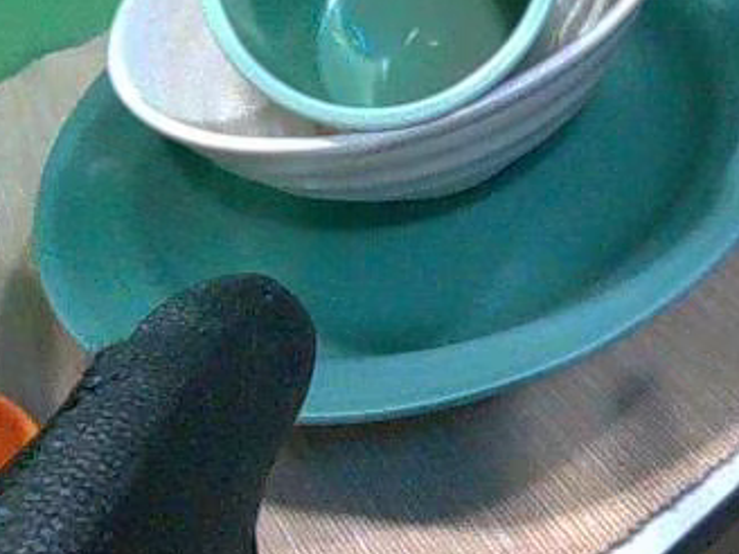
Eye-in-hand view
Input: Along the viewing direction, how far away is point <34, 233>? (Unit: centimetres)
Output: 27.6 cm
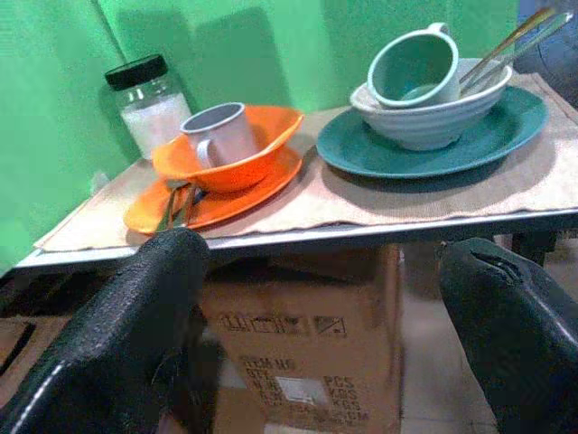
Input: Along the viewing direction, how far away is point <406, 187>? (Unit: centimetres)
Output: 34.2 cm
